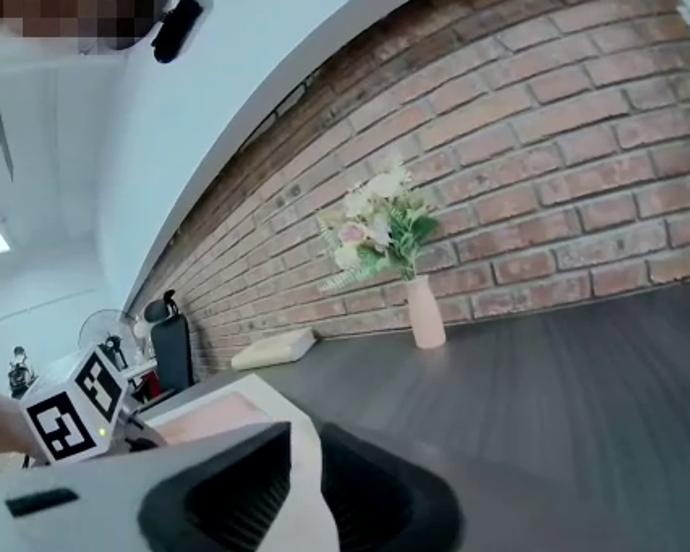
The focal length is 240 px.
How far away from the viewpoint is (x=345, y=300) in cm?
67.2

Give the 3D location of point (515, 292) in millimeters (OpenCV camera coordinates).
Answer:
(340, 24, 446)

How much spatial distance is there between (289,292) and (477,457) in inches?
27.36

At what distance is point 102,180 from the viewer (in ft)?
5.63

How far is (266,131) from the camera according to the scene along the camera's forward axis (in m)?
0.70

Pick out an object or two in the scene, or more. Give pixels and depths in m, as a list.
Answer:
- flower vase (425, 314): 0.447 m

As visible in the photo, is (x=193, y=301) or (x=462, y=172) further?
(x=193, y=301)

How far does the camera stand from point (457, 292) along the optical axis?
0.51 m

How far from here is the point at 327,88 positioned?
0.56 metres

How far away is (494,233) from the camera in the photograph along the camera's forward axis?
451 millimetres

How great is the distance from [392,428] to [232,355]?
1.09 m

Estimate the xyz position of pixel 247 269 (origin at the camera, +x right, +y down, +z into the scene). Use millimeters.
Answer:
(-373, -30, 893)

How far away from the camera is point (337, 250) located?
383 millimetres

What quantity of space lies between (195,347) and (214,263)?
0.78 meters

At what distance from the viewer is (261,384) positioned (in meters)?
0.37

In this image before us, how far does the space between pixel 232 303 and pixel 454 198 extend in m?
0.93

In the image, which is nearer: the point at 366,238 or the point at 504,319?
the point at 366,238

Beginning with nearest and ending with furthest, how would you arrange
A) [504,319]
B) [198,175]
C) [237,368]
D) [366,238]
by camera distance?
1. [366,238]
2. [504,319]
3. [237,368]
4. [198,175]
